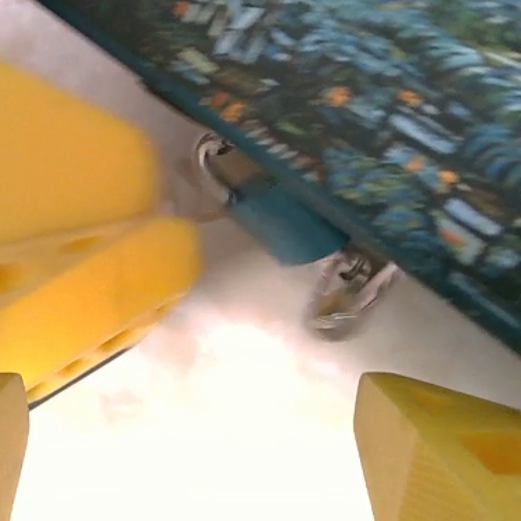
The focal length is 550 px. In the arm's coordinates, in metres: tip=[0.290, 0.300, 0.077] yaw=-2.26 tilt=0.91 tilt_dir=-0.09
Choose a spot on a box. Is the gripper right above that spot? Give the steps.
Box: pixel (410, 36)
Spot straight below the gripper: (337, 377)
Error right in the image ≈ 0.044 m
Error up in the image ≈ 0.049 m
Image right, in the arm's axes = (cos(yaw), sin(yaw)) = (cos(-2.26), sin(-2.26)) = (-0.636, -0.772)
Image up, in the arm's axes = (-sin(yaw), cos(yaw)) = (0.772, -0.636)
Move = error right × image right + error up × image up = 0.044 × (-0.636, -0.772) + 0.049 × (0.772, -0.636) = (0.010, -0.065) m
Target = tip + move = (0.290, 0.300) + (0.010, -0.065) = (0.300, 0.235) m
Distance to move = √(0.010² + (-0.065)²) = 0.066 m
Lined up (within 0.02 m)? 0.066 ≥ 0.02, so no
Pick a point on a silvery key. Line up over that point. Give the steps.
Silvery key: pixel (348, 286)
Spot straight below the gripper: (337, 377)
Error right in the image ≈ 0.005 m
Error up in the image ≈ 0.024 m
Image right, in the arm's axes = (cos(yaw), sin(yaw)) = (cos(-2.26), sin(-2.26)) = (-0.636, -0.772)
Image up, in the arm's axes = (-sin(yaw), cos(yaw)) = (0.772, -0.636)
Move = error right × image right + error up × image up = 0.005 × (-0.636, -0.772) + 0.024 × (0.772, -0.636) = (0.015, -0.019) m
Target = tip + move = (0.290, 0.300) + (0.015, -0.019) = (0.305, 0.281) m
Distance to move = √(0.015² + (-0.019)²) = 0.024 m
Already lined up (within 0.02 m)? 0.024 ≥ 0.02, so no
